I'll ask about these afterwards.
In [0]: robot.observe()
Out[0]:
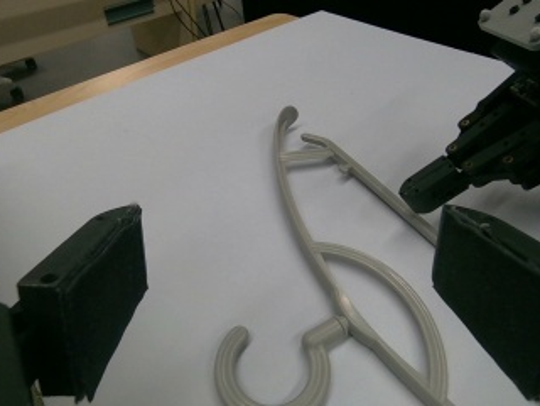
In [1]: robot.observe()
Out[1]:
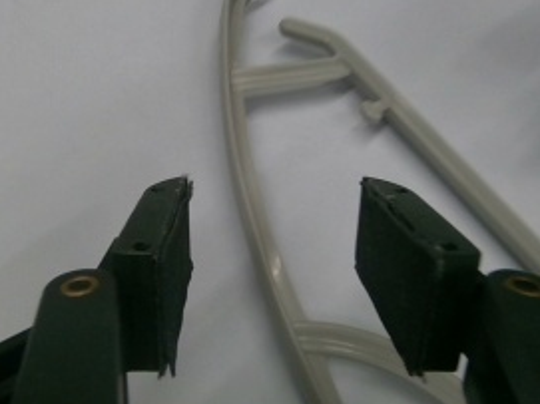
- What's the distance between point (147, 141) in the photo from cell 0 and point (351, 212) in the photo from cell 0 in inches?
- It's about 8.5 in.
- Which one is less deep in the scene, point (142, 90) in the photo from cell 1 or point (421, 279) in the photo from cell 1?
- Looks like point (421, 279) in the photo from cell 1.
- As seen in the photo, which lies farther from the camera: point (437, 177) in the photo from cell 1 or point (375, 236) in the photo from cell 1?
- It's point (437, 177) in the photo from cell 1.
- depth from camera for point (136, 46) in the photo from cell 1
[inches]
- Close to 7.7 in.
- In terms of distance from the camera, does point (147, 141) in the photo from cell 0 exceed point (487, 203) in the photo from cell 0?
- yes
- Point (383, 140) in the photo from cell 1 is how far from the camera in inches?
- Roughly 7.2 in.
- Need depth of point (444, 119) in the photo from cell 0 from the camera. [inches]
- Maybe 15.6 in.
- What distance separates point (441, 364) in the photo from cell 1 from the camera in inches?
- Close to 3.2 in.
